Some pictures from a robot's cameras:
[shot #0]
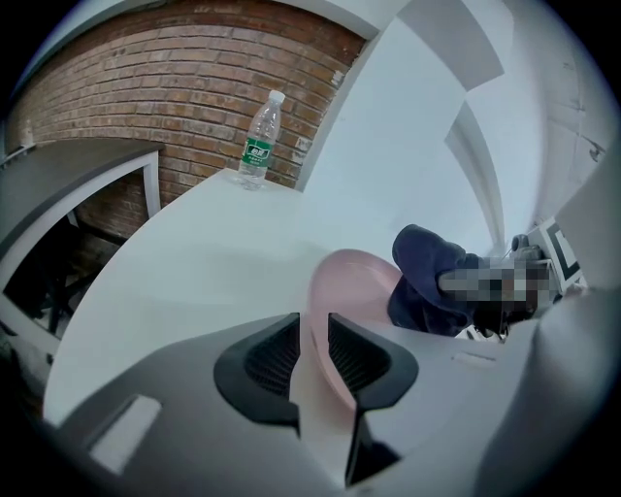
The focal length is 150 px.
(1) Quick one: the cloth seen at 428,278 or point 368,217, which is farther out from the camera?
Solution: Point 368,217.
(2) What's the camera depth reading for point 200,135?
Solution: 41.8 centimeters.
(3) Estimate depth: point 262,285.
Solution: 15.9 centimeters.
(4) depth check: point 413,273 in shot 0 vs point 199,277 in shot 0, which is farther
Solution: Point 413,273 in shot 0.
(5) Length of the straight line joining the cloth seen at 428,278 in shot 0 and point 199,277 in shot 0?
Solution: 26.3 centimeters.
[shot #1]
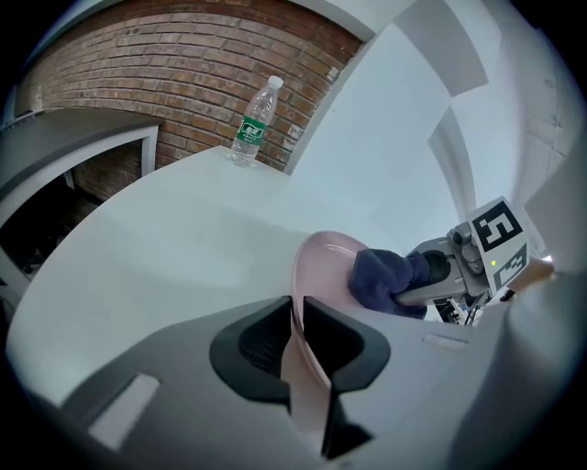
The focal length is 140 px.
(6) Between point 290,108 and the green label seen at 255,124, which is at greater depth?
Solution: Point 290,108.
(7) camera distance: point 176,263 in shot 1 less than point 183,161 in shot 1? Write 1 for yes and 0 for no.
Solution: 1
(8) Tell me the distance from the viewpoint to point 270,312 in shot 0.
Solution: 14.0 centimeters.
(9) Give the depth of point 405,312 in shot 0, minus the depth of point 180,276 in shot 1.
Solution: 8.2 centimeters.
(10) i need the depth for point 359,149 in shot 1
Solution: 41.7 centimeters.
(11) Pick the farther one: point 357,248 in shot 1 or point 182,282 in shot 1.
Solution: Point 357,248 in shot 1.
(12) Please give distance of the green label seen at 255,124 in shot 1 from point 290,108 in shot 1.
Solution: 34.1 centimeters.
